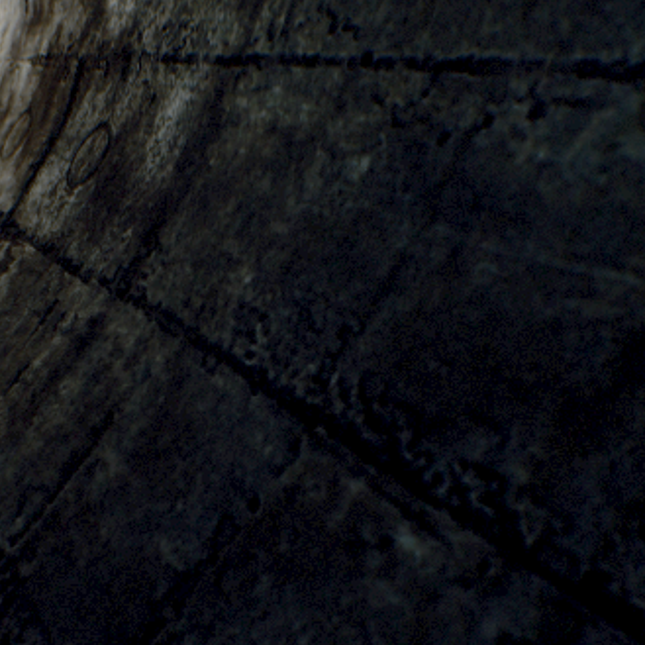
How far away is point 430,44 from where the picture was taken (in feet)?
2.08

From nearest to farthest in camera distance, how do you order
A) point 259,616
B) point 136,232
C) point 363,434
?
point 259,616, point 363,434, point 136,232

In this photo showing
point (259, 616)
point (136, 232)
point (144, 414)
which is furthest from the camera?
point (136, 232)

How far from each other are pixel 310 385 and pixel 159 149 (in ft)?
1.67

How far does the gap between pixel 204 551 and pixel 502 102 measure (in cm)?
44

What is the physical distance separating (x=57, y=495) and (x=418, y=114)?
0.53 m

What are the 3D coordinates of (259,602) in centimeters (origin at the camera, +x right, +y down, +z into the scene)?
(-5, 22, 46)

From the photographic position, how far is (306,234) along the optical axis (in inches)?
25.7

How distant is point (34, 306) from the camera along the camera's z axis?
91cm

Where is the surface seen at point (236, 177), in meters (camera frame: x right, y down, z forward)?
(-0.11, -0.17, 0.77)

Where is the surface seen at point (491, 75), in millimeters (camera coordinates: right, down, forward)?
(128, -193, 583)

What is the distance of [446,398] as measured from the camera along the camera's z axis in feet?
1.59

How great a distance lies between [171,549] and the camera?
53cm

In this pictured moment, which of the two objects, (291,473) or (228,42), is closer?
(291,473)

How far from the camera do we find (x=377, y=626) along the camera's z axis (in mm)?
416

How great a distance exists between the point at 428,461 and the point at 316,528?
0.10 metres

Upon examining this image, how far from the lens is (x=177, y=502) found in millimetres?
559

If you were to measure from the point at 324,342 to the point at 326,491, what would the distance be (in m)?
0.14

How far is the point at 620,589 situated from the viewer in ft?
1.22

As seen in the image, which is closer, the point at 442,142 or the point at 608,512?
the point at 608,512

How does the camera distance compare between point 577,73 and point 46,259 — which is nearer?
point 577,73

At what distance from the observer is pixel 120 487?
0.61 meters

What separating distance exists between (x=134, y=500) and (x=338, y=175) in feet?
1.25
